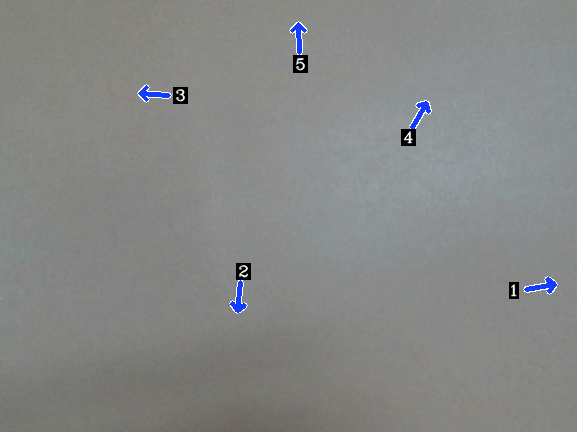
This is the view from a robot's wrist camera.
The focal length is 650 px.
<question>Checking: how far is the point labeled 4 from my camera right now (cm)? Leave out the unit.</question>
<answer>59.8</answer>
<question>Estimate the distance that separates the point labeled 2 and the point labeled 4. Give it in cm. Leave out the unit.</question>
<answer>25.6</answer>
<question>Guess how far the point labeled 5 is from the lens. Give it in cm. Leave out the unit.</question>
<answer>60.5</answer>
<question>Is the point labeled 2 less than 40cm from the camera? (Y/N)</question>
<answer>N</answer>
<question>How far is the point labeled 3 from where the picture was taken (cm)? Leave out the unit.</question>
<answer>61.0</answer>
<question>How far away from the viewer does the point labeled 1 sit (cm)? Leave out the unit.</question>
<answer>58.7</answer>
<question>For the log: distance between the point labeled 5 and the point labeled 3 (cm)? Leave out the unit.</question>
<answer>15.5</answer>
